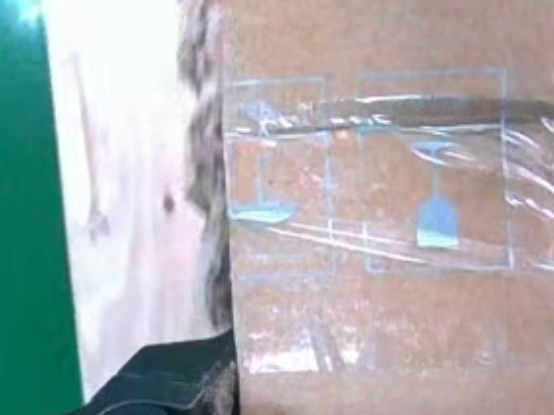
The depth of the point at (x=291, y=398) is 137mm.
Measured from the camera, the point at (x=291, y=259) is 138mm away.
The point at (x=283, y=230) is at a depth of 139mm.
The distance between the lens and the point at (x=357, y=348) is 136mm.
The distance from the point at (x=291, y=259) to the point at (x=357, y=348) is 18mm.
